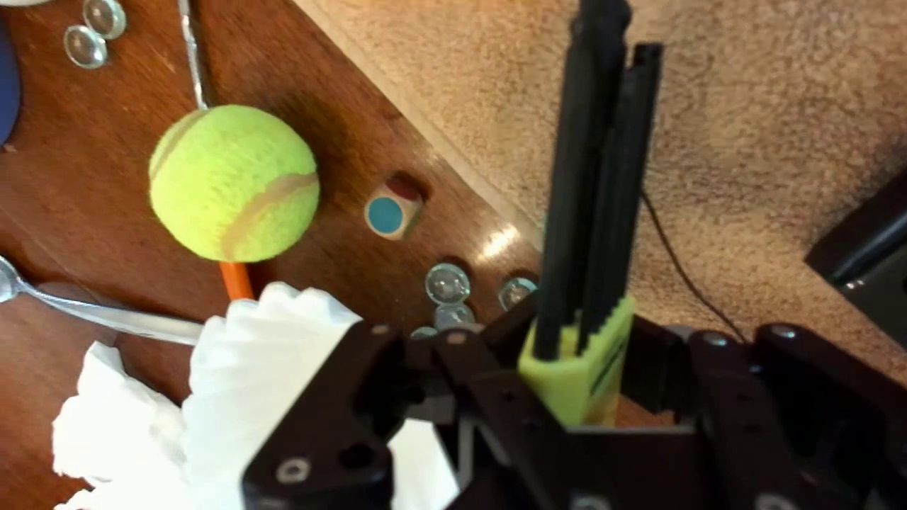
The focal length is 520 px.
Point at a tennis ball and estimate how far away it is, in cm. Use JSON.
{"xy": [234, 185], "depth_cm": 19.3}
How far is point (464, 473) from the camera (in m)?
0.10
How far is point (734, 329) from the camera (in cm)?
20.7
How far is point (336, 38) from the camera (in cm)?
21.2
